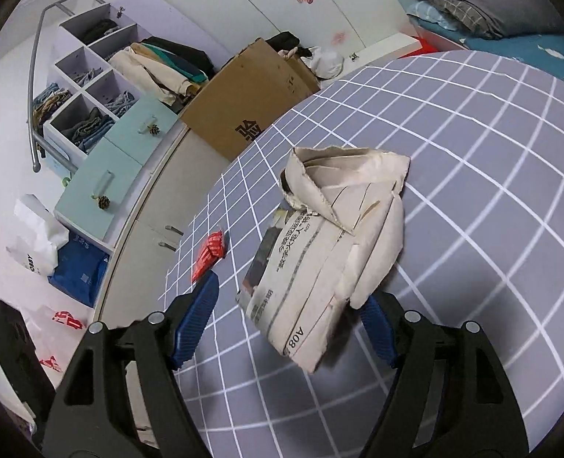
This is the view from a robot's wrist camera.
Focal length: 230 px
**The folded newspaper at <320, 252> is how far from the camera?
a) 3.5 centimetres
b) 6.7 centimetres
c) 23.7 centimetres
d) 12.6 centimetres**
d

**How much farther into the scene does point <175, 148> lie than point <365, 126>?
a) 67.7 centimetres
b) 145.0 centimetres**
a

**Okay, point <373, 149> versus point <299, 362>: which one's closer to the camera?
a) point <299, 362>
b) point <373, 149>**
a

**Order point <228, 113> and point <259, 369> by distance to the camera: which is closest?
a) point <259, 369>
b) point <228, 113>**
a

